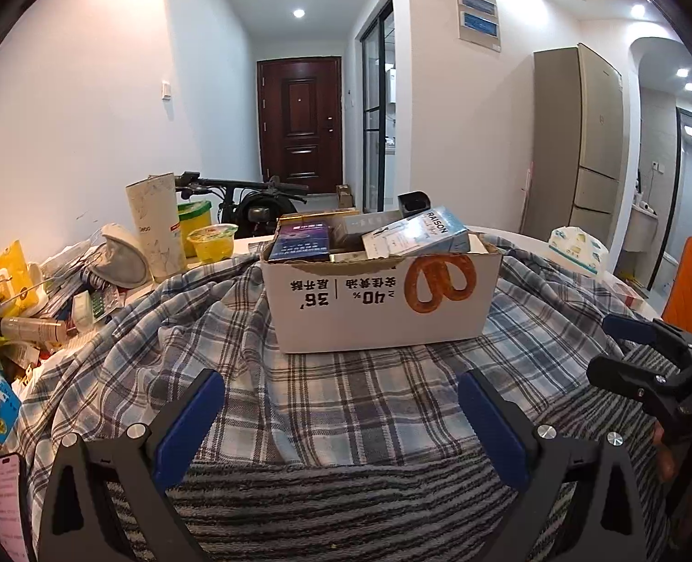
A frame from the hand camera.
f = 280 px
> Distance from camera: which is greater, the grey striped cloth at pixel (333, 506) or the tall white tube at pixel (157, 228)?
tall white tube
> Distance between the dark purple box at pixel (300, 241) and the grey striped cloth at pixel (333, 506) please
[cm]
20.9
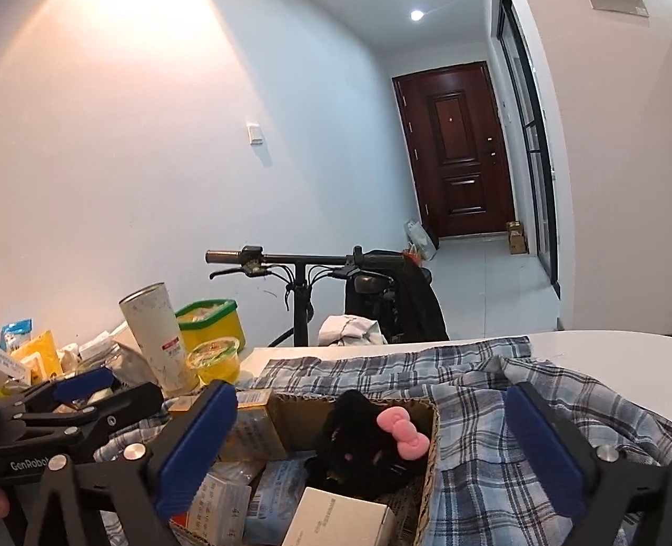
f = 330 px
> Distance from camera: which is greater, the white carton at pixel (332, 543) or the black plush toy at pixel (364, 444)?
black plush toy
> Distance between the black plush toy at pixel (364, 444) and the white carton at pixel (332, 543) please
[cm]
6.4
